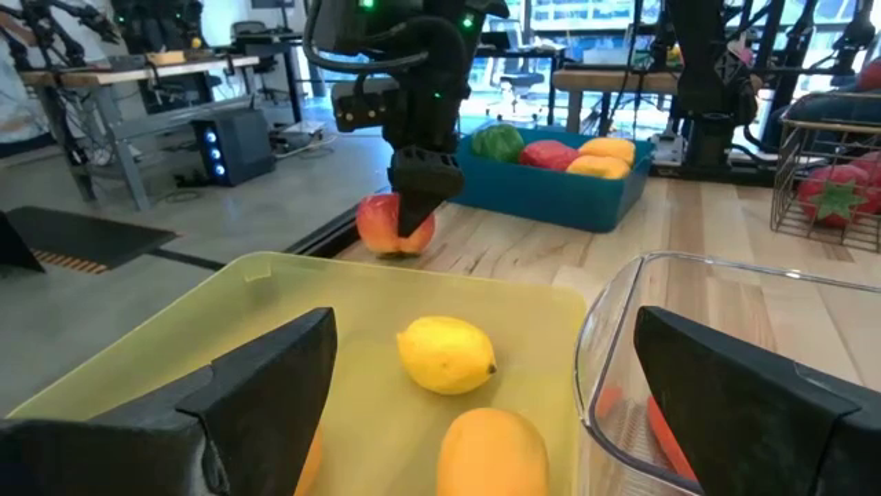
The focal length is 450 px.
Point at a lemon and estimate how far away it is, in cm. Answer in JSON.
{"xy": [445, 349], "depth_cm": 27.4}
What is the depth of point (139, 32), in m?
3.00
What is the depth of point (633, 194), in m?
0.55
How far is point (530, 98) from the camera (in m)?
4.72
